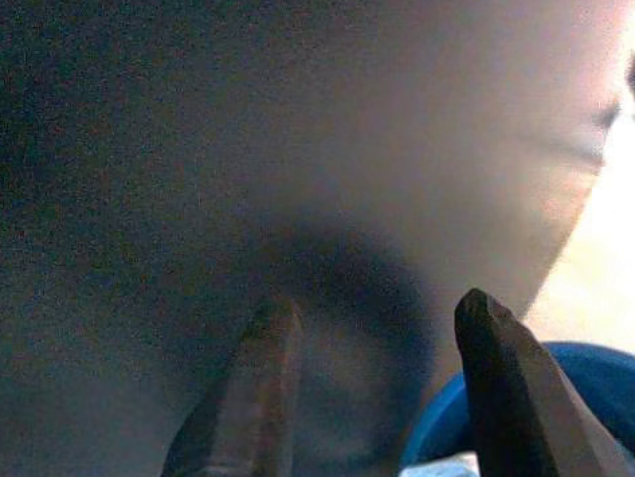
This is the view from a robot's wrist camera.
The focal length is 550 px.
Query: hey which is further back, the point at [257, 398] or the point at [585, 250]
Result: The point at [585, 250], by depth.
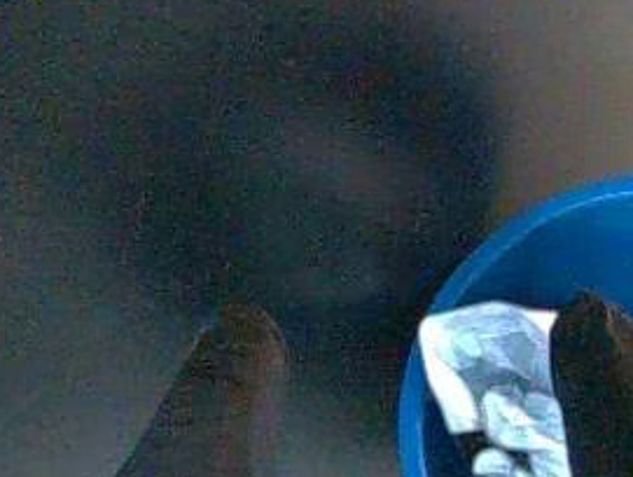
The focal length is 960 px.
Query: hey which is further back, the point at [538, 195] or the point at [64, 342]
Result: The point at [538, 195], by depth.
